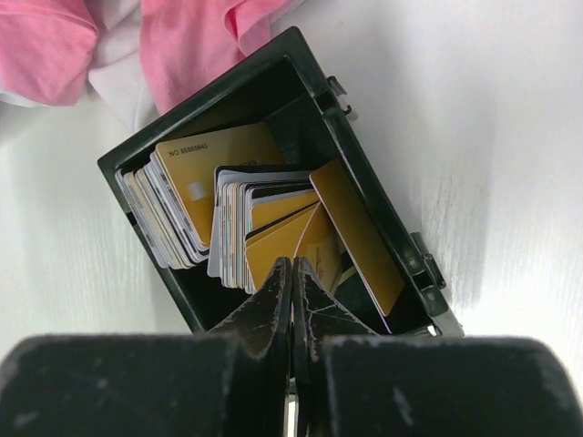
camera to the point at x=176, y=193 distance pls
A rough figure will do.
19 centimetres

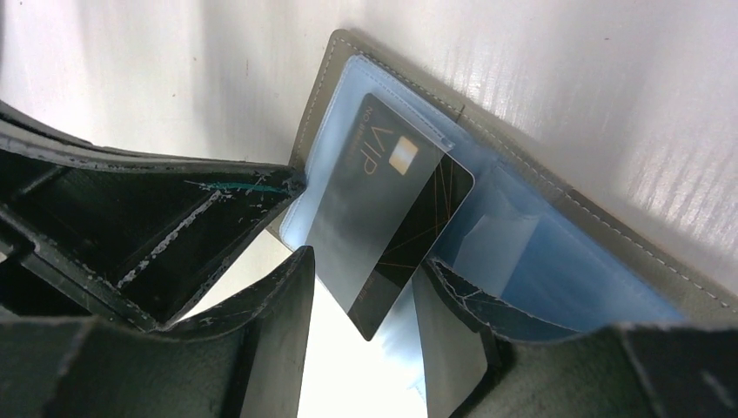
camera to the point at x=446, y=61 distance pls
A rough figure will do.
13 centimetres

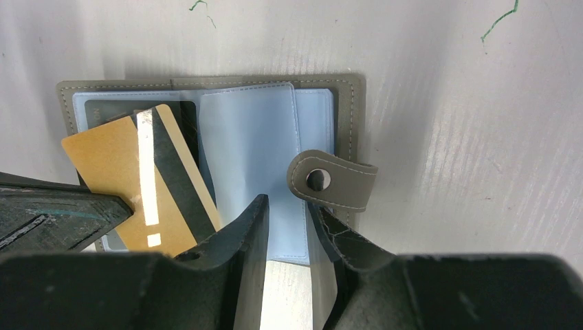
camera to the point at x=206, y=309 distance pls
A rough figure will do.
5 centimetres

